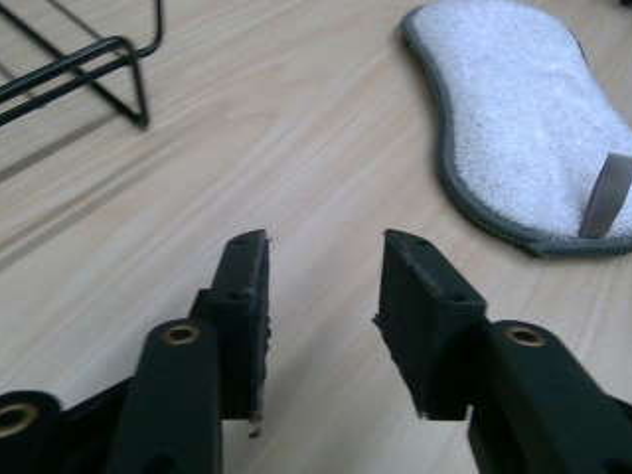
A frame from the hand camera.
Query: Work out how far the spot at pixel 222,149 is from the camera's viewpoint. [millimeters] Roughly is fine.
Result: 181
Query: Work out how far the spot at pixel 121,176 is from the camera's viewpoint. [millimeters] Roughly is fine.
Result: 166
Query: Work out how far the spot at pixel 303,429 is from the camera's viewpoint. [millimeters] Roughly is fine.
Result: 128
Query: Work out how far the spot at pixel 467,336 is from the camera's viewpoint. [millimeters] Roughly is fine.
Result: 75
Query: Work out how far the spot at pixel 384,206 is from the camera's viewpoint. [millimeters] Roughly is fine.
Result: 178
